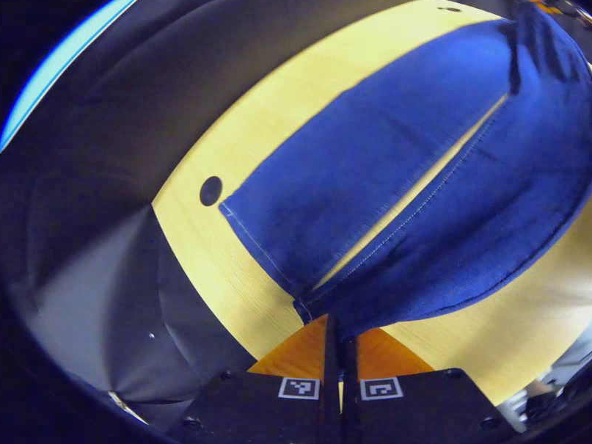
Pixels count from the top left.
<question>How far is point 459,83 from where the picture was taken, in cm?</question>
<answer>21.1</answer>
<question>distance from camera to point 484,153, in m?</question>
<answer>0.189</answer>
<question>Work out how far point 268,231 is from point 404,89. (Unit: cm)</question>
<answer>29.0</answer>
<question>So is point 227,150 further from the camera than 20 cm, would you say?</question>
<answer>Yep.</answer>
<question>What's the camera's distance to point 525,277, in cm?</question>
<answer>14.7</answer>
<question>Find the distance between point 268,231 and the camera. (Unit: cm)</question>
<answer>30.8</answer>
